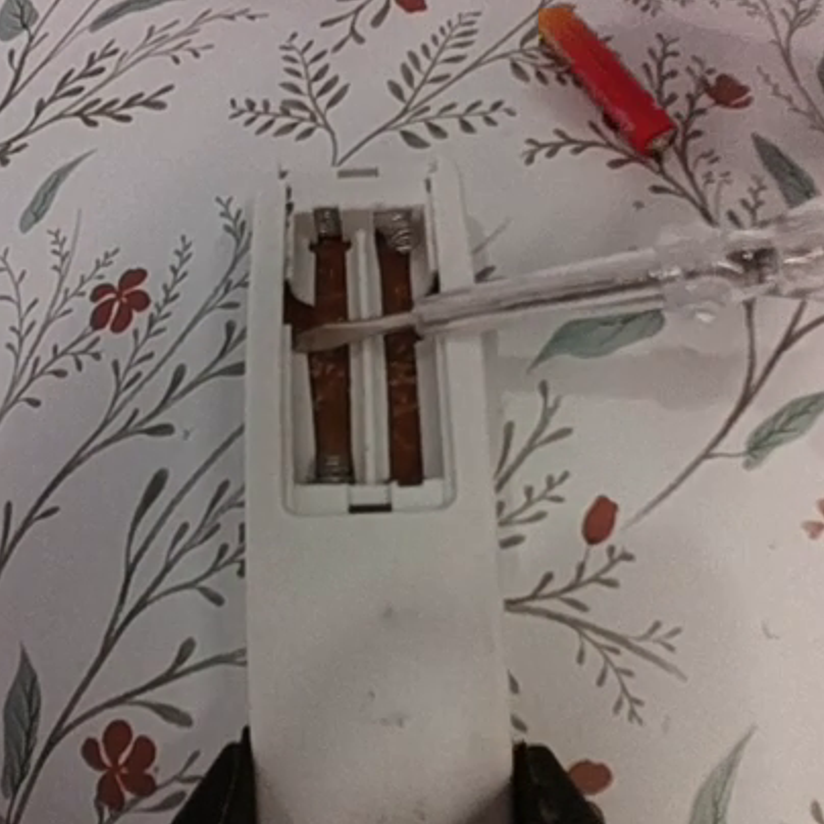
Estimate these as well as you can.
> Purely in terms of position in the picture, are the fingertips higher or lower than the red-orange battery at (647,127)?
In the picture, the fingertips appear lower than the red-orange battery at (647,127).
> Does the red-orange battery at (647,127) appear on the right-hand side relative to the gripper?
Yes
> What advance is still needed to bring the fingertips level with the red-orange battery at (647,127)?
Still 7.8 cm.
